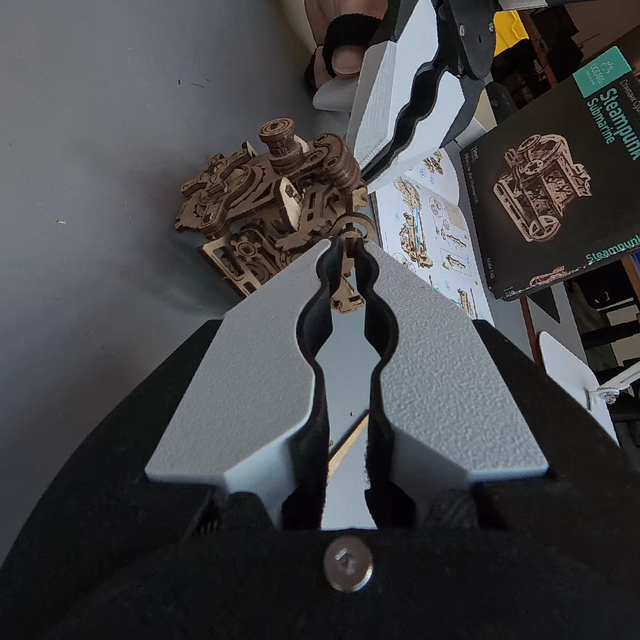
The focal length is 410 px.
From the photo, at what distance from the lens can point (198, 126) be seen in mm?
195

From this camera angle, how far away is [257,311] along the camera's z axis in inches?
3.95

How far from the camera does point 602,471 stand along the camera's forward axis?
0.209 feet

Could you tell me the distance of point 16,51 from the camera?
148 mm

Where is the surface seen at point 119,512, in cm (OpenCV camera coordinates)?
(-2.8, 2.7, 6.5)

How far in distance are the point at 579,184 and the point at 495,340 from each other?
32.2 cm

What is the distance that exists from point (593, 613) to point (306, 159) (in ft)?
0.47

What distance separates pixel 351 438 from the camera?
19.3cm

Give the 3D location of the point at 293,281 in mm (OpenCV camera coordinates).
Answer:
(-6, -11, 109)

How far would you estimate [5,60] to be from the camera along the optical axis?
0.476 ft

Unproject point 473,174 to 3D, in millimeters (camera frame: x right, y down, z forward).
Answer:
(169, -162, 424)

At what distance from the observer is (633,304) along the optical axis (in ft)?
12.48

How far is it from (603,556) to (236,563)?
1.86 inches

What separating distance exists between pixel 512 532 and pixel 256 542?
0.03m

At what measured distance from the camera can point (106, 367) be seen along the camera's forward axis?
139 millimetres

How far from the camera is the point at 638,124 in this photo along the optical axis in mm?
298
